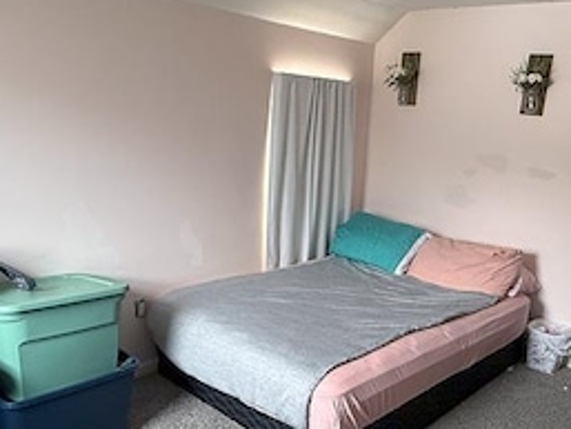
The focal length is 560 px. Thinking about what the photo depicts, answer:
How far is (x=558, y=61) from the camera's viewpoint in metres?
3.17

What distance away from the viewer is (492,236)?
11.6 feet

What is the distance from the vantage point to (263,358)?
2.30 meters

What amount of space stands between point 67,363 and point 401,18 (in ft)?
9.73

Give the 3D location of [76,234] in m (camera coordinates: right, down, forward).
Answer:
(-0.95, 0.11, 2.67)

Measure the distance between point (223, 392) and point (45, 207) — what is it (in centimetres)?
112

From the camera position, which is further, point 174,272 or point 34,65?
point 174,272

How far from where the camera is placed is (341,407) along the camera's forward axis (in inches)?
79.5

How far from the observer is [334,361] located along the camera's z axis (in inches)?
88.1

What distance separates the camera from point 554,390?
292cm

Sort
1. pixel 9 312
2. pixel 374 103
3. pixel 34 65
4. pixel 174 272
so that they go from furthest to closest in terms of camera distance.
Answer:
pixel 374 103 → pixel 174 272 → pixel 34 65 → pixel 9 312

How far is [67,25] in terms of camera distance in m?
2.54

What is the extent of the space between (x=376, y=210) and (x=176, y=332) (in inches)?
77.2

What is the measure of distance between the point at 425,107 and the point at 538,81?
77cm

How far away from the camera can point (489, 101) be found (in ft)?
11.4

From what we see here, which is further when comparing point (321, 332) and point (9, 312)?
point (321, 332)

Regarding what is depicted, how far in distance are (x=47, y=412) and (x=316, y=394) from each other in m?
1.01

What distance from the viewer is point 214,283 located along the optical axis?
315cm

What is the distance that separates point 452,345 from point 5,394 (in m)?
1.88

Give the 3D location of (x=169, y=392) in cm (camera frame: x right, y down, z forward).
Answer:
(-58, 92, 283)

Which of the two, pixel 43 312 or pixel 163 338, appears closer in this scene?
pixel 43 312

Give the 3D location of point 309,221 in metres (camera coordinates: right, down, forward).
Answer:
(0.18, 0.07, 3.74)

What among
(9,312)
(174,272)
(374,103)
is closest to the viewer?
(9,312)
